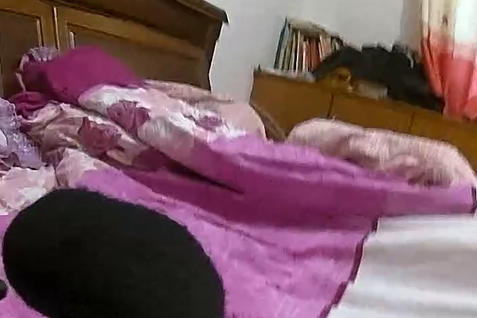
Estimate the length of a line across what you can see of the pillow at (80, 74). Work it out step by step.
Actual span ≈ 22.5 cm
Edges: (24, 88), (123, 64)
Span in the image = sqrt((123 - 24)^2 + (88 - 64)^2) = 102 px
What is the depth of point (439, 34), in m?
2.22
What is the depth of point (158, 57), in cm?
161.8
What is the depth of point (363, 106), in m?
2.24
